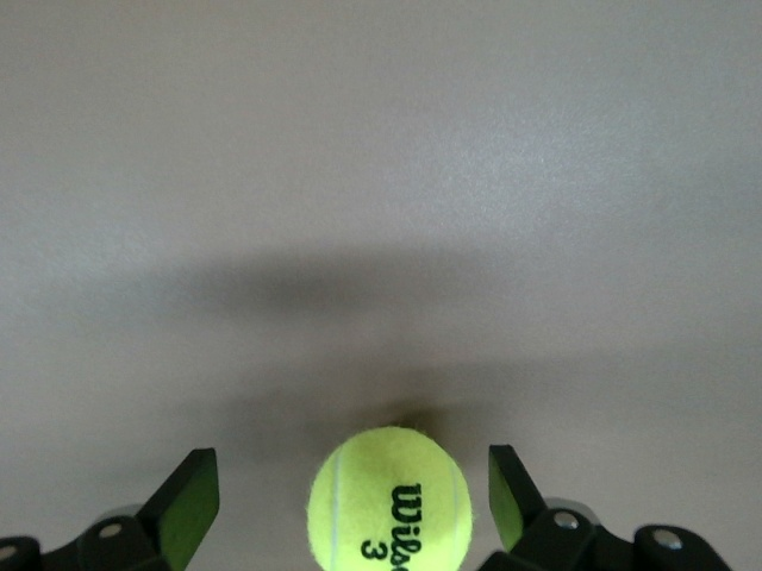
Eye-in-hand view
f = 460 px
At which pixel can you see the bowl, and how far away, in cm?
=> Can't see any bowl
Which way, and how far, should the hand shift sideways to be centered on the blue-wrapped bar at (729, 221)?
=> No blue-wrapped bar in this image
